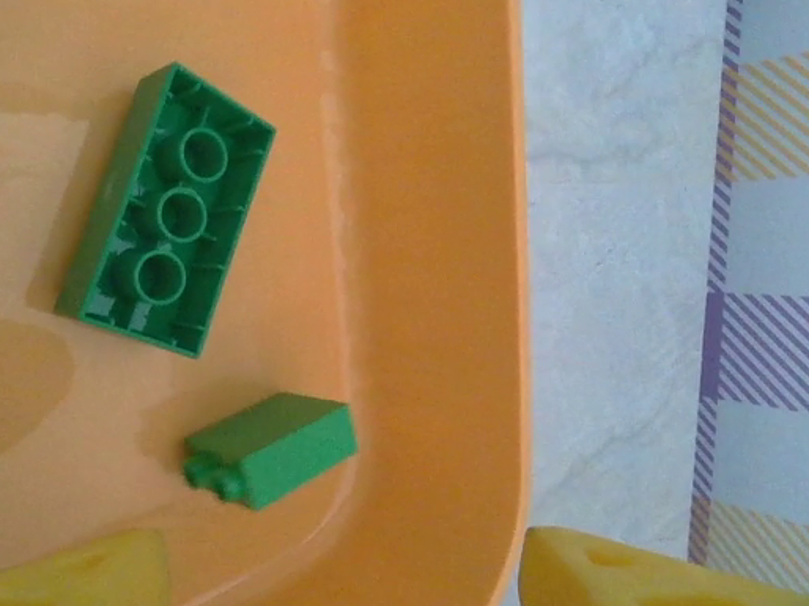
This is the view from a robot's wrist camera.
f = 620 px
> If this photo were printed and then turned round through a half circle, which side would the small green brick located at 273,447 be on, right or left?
right
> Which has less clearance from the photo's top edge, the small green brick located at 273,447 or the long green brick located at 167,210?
the long green brick
